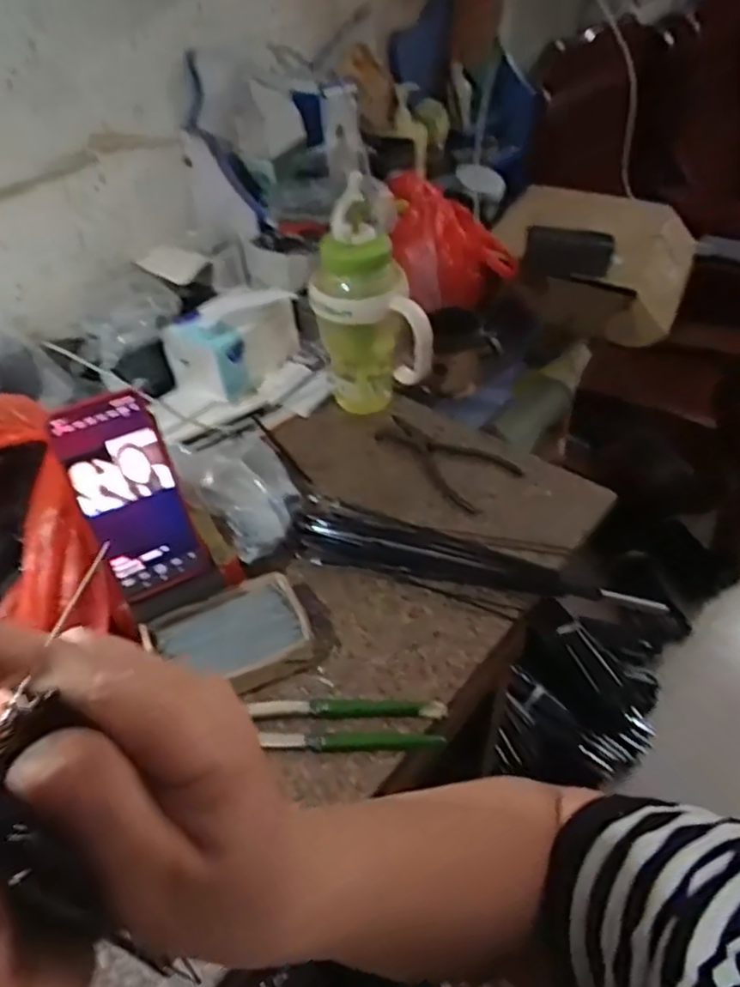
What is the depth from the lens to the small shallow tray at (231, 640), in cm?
57.0
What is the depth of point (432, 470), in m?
0.753
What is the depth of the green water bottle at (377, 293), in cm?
73.6
